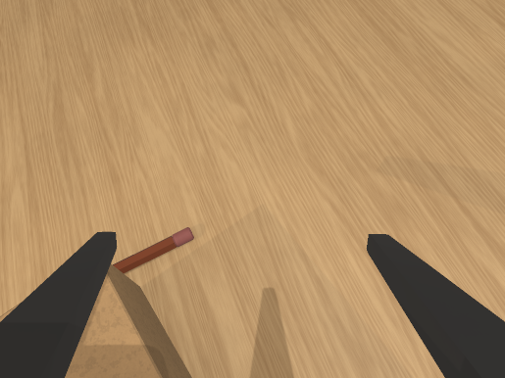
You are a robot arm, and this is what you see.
* **side offset from the jaws to the spot at pixel (281, 123):** Right 4cm.
* **the spot at pixel (183, 220) distance (gripper tips):** 14cm.
* **depth to the spot at pixel (281, 123):** 31cm.
